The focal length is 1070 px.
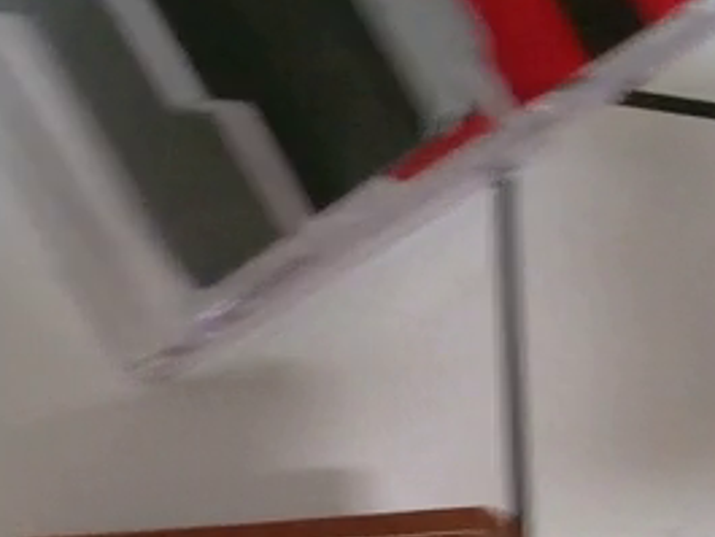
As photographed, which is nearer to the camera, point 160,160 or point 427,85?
point 427,85

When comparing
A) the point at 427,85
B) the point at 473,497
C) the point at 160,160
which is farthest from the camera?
the point at 473,497

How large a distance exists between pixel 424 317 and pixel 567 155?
0.048m

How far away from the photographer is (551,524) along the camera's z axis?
19.9 cm

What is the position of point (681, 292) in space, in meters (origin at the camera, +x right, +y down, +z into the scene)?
(0.066, 0.005, 0.224)

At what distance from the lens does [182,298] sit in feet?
0.582

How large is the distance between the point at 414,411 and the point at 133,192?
0.063 metres

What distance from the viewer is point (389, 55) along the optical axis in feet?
0.470

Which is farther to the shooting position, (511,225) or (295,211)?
(511,225)

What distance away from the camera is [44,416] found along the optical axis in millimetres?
167

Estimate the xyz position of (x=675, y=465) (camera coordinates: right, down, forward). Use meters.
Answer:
(0.064, 0.040, 0.214)

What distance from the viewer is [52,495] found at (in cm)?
16.4

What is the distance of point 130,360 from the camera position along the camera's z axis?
0.175 m

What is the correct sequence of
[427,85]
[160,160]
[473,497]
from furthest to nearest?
1. [473,497]
2. [160,160]
3. [427,85]

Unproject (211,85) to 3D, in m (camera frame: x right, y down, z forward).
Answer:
(-0.020, -0.024, 0.147)

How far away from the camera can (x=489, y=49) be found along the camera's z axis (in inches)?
6.19

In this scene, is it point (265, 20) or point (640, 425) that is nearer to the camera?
point (265, 20)

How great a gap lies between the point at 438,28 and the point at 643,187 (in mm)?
96

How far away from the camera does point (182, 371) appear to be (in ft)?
0.583

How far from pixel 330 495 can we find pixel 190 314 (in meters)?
0.040

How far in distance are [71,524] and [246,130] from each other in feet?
0.225

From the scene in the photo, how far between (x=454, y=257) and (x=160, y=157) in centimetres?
6.5

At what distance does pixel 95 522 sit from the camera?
16.6cm
